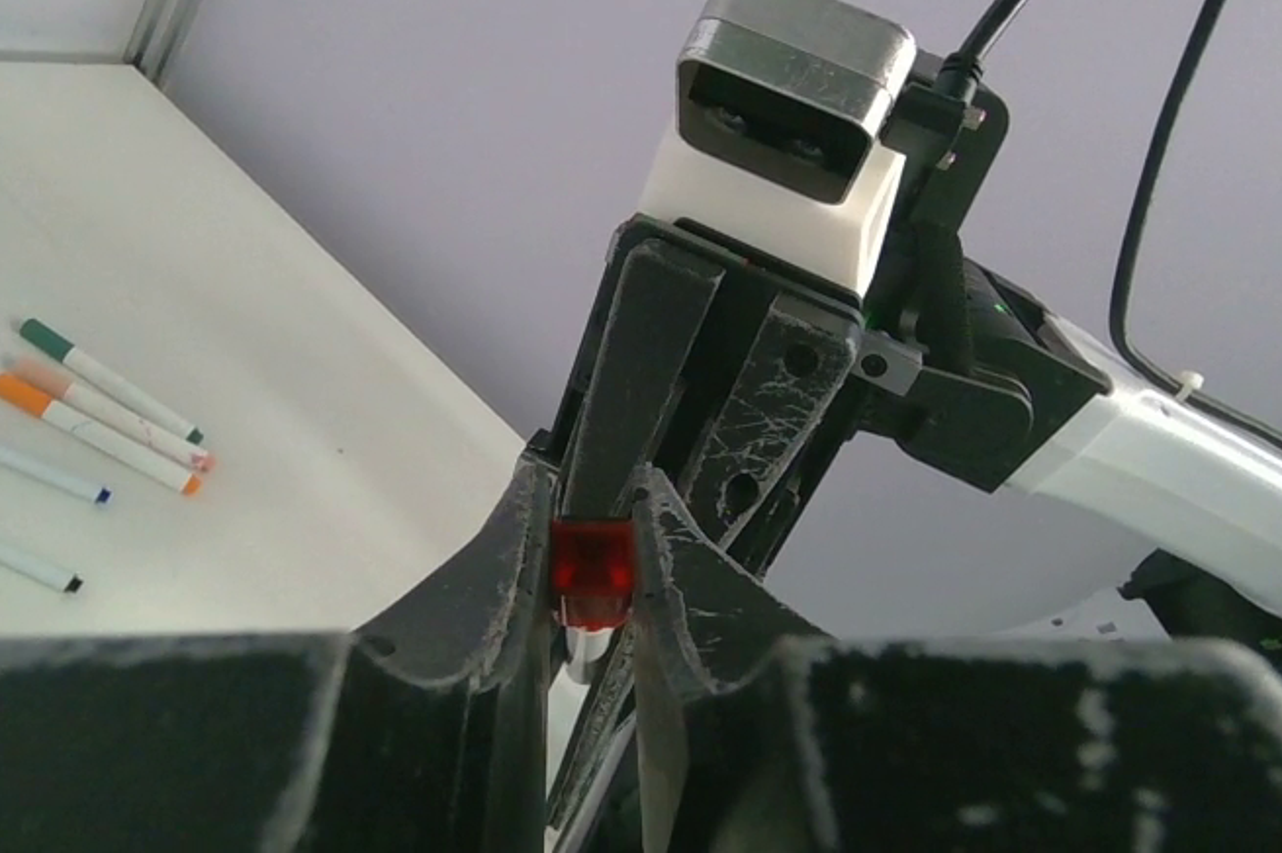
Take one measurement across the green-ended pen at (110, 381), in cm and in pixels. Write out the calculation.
True size ≈ 12.4 cm
Endpoints: (22, 323), (200, 441)
Size in the image = √((200 - 22)² + (441 - 323)²) = 214 px
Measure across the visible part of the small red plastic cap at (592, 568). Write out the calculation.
True size ≈ 1.7 cm
Endpoints: (592, 521), (592, 628)
Size in the image = 628 - 521 = 107 px
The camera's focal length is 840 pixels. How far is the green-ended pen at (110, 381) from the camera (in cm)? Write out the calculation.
Distance from the camera = focal length × true size / size in the image = 840 × 12.4 / 214 = 48.7 cm
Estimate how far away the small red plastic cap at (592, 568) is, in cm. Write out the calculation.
Distance from the camera = focal length × true size / size in the image = 840 × 1.7 / 107 = 13.3 cm
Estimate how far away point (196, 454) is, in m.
0.51
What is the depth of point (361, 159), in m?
0.78
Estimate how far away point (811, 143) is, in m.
0.17
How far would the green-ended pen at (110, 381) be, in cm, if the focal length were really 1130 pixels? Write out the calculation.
Distance from the camera = focal length × true size / size in the image = 1130 × 12.4 / 214 = 65.5 cm
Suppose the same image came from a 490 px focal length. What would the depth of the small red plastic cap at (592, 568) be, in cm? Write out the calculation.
Distance from the camera = focal length × true size / size in the image = 490 × 1.7 / 107 = 7.8 cm
